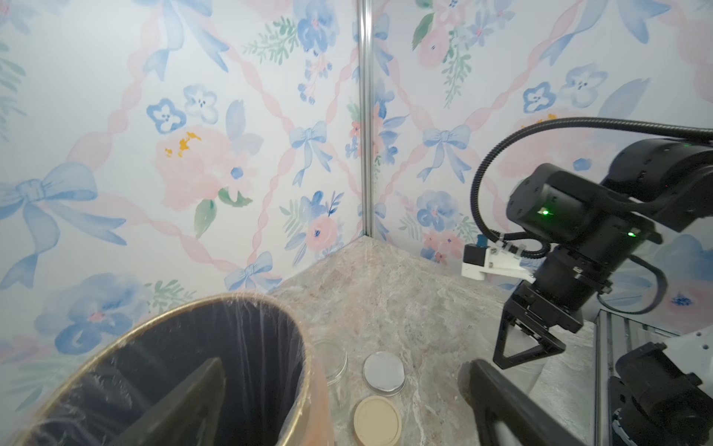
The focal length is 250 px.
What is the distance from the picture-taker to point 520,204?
0.291 metres

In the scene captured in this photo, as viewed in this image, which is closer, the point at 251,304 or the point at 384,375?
the point at 251,304

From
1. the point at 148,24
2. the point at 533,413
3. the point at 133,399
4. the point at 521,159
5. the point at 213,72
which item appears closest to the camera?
the point at 533,413

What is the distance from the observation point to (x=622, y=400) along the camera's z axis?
0.414 m

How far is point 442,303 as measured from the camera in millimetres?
652

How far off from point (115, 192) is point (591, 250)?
72.3 centimetres

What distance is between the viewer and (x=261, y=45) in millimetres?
583

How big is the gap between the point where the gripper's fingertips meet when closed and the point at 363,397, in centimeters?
43.2

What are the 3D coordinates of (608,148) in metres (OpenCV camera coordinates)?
(0.528, -0.152, 0.511)

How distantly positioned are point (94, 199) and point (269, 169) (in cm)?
34.4

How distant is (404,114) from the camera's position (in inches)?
31.29

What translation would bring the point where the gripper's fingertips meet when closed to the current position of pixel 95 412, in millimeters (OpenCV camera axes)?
(-231, 105, 128)

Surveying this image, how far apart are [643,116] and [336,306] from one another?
732 mm

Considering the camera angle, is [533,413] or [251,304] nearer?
[533,413]

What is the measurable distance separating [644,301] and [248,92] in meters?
1.006

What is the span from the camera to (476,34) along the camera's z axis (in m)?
0.601

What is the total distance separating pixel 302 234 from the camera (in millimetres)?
809

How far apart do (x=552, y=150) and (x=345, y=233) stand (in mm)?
655

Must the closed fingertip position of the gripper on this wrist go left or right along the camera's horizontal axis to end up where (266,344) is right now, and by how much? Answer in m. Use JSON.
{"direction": "left", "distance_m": 0.106}

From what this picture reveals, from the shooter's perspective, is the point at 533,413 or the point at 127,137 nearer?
the point at 533,413

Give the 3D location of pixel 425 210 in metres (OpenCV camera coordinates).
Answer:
(0.255, -0.054, 0.866)

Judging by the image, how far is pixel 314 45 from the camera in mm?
684

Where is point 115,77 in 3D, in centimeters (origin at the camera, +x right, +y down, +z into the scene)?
(-40.4, -24.1, 42.6)

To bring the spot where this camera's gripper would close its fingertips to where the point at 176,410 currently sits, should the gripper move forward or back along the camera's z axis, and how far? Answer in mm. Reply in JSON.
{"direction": "back", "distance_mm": 31}

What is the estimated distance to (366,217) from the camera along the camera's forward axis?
1.032m

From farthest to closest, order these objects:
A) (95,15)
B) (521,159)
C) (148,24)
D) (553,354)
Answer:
(521,159) → (148,24) → (95,15) → (553,354)

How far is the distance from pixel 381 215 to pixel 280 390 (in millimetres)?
766
